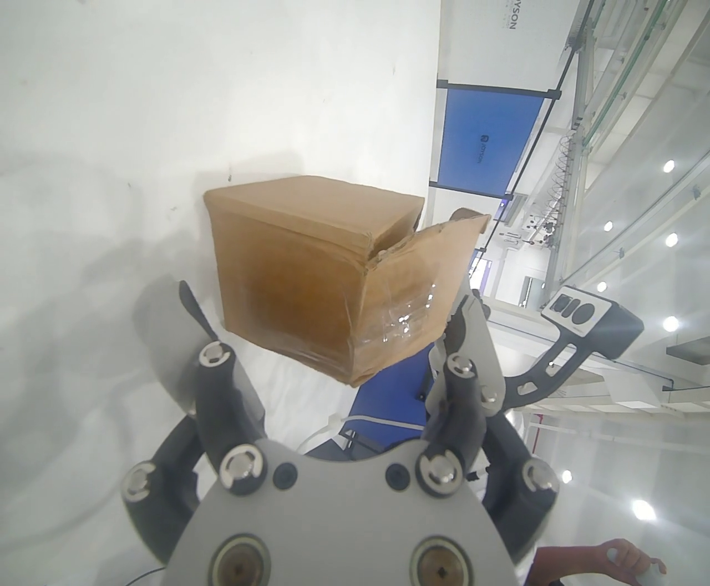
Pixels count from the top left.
Judging by eye, the surface at [272, 304] is twelve centimetres from the camera.
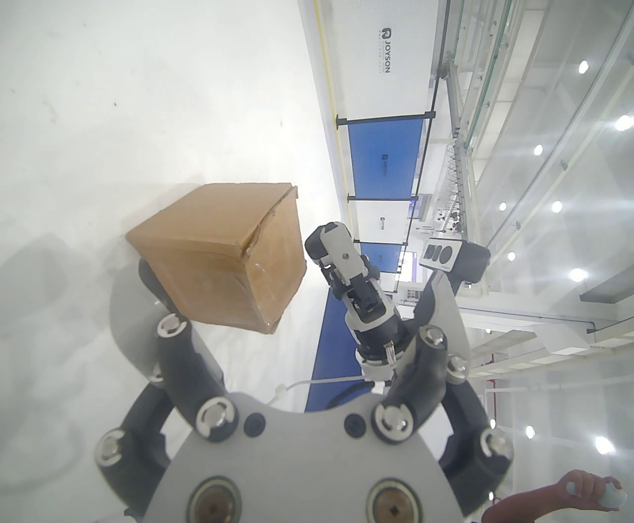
Judging by eye, the carton located at [223, 252] is twelve centimetres from the camera.
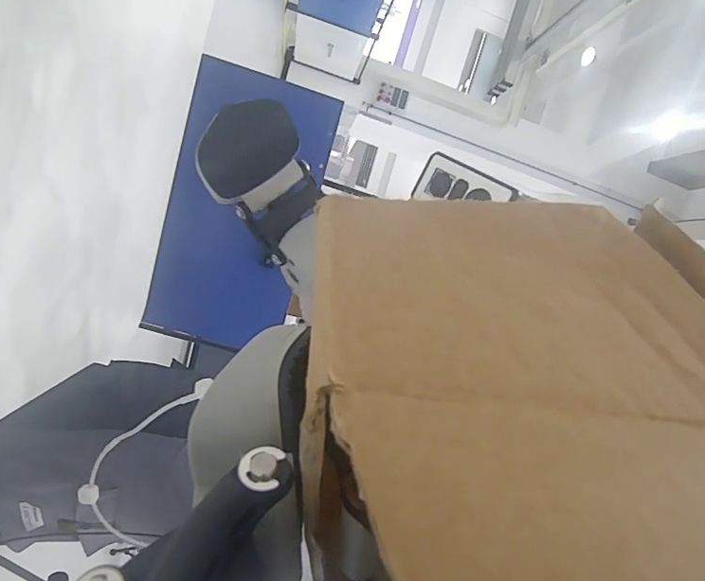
Judging by eye, the carton located at [536, 439] is eight centimetres from the camera.
